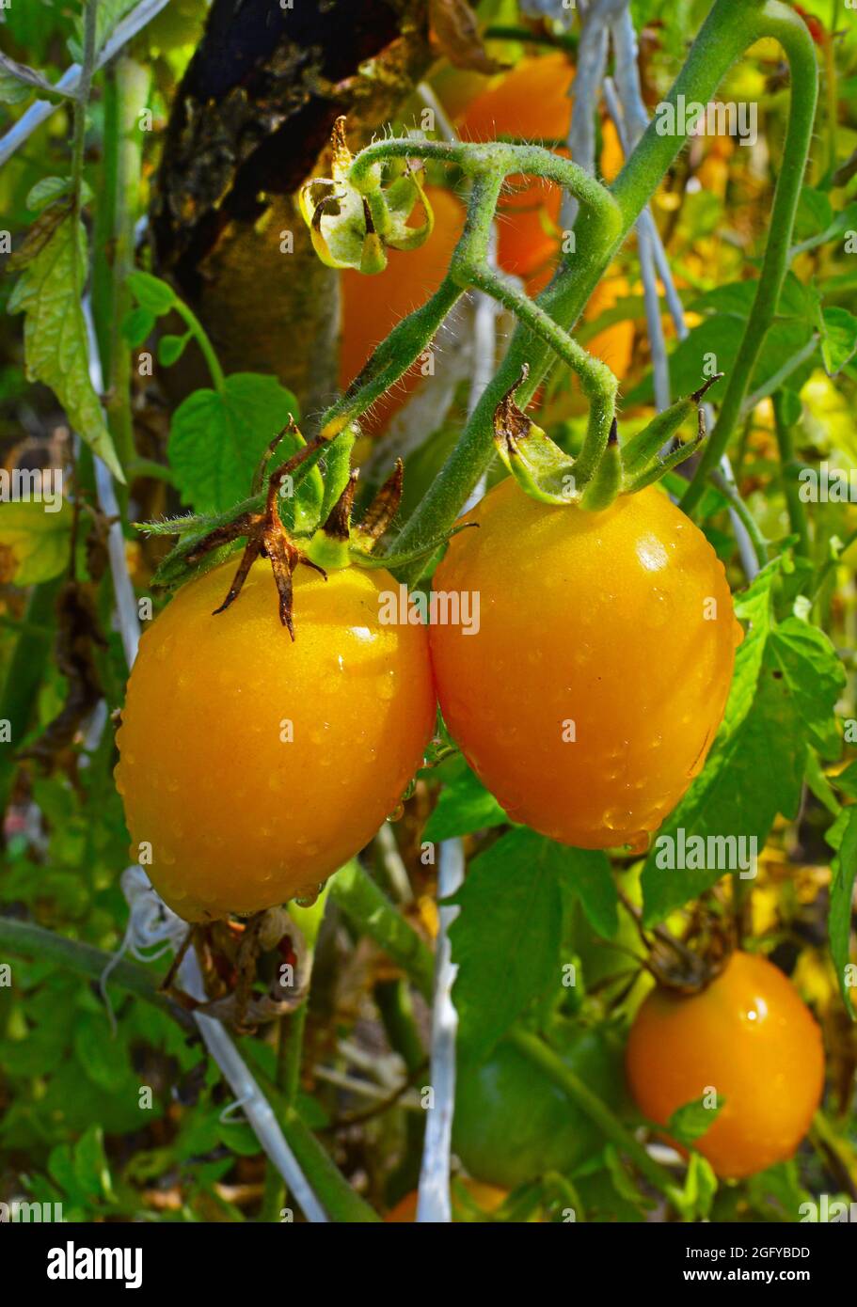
Prompt: At what distance from the camera does the spot at 718,984 appear?
[1] 66.3 inches
[2] 38.5 inches
[3] 13.0 inches
[4] 22.3 inches
Response: 4

Prompt: What's the camera depth reading for the ripe tomato at pixel 585,662?
[1] 7.7 inches
[2] 12.6 inches
[3] 4.7 inches
[4] 20.6 inches
Response: 2

Prompt: Is the yellow tomato at pixel 268,736 located more distant from the camera compared to the green leaf at pixel 752,745?
[1] No
[2] Yes
Response: 1

Prompt: Would you say the spot at 362,640 is behind the spot at 683,1003, depth-wise, from the camera's view?
[1] Yes
[2] No
Response: 2

Prompt: Measure how far the tomato cluster at pixel 373,684 and the spot at 362,640 are from each other.
Response: 0.3 inches

Prompt: What depth would a depth sensor at the camera report for the spot at 539,480?
[1] 31.6 inches
[2] 12.8 inches
[3] 20.1 inches
Response: 2

Prompt: What's the depth to the tomato cluster at pixel 373,684?
[1] 12.9 inches
[2] 4.3 inches
[3] 7.4 inches
[4] 22.4 inches
Response: 1

Prompt: Please give distance of the ripe tomato at pixel 585,662 from the green leaf at pixel 752,745.
[1] 4.5 inches
[2] 3.1 inches
Response: 1

